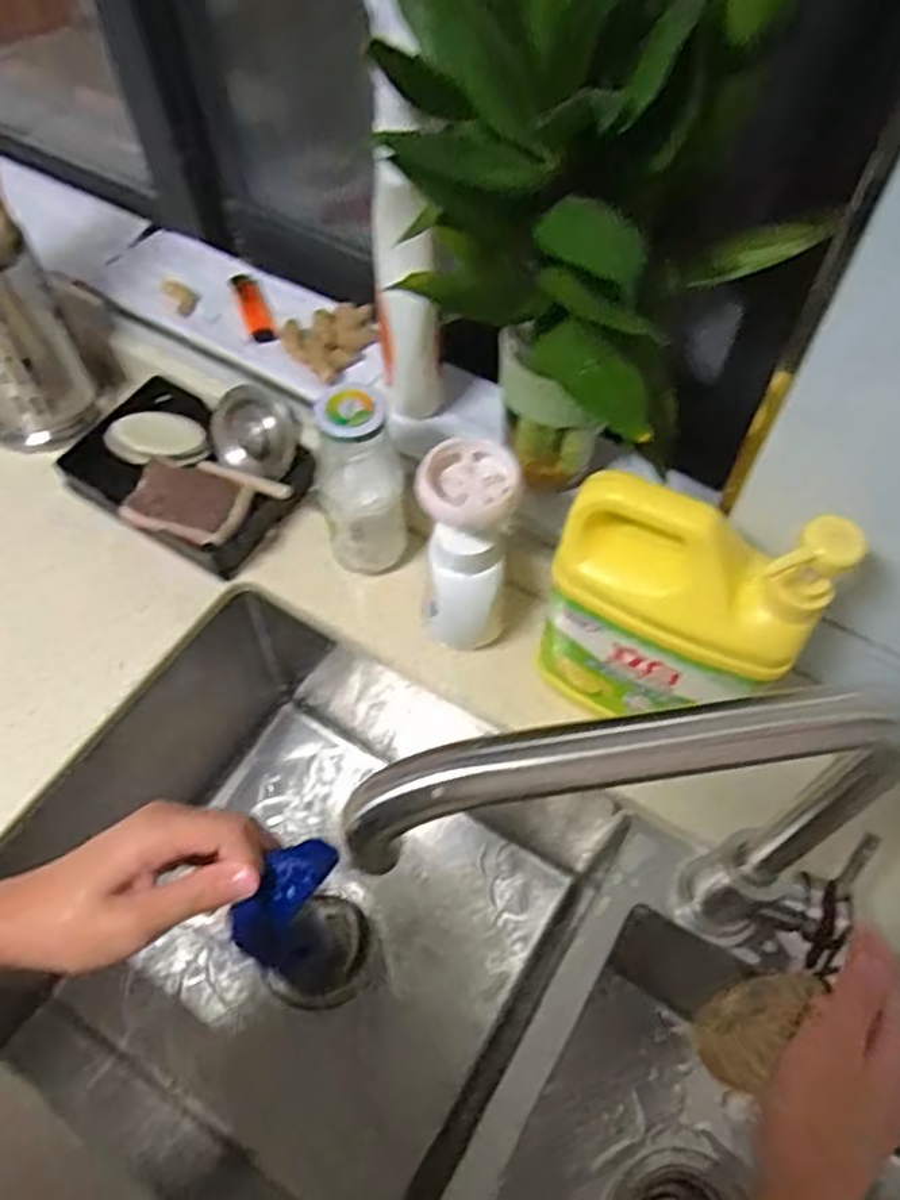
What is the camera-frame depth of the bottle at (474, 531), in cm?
57.8
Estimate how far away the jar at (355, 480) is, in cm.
60.9
